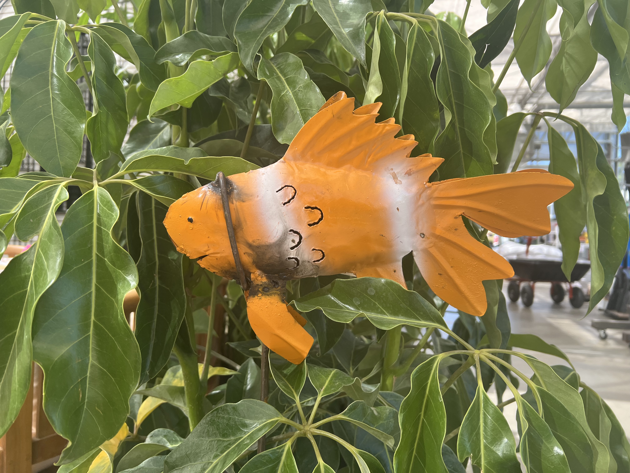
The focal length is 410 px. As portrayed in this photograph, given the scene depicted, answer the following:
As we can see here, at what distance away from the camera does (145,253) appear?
56cm

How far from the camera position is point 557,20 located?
145cm

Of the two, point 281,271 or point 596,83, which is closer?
point 281,271

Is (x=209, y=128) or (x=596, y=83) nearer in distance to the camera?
(x=209, y=128)

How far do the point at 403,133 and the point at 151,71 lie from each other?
0.34 meters

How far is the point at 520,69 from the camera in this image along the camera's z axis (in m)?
0.72

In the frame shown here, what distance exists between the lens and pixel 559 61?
2.11ft

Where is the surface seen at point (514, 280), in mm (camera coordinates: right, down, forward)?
(944, 207, 1954)

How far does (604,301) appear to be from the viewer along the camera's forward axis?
1835 mm

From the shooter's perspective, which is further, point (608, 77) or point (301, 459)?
point (608, 77)

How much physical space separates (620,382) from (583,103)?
1161 millimetres

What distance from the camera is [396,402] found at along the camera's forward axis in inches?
22.0

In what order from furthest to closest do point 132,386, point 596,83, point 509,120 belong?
point 596,83
point 509,120
point 132,386

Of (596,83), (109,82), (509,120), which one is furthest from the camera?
(596,83)

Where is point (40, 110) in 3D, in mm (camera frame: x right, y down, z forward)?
(-296, -135, 446)

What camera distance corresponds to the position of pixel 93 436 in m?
0.40

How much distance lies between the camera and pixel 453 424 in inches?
28.8

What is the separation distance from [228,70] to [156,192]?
18 cm

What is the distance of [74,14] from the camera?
0.67 m

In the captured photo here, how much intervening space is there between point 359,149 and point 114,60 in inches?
13.8

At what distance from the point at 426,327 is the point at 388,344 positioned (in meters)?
0.07

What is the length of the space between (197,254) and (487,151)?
1.16 ft

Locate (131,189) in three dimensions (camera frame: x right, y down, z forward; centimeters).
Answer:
(-27, -7, 61)
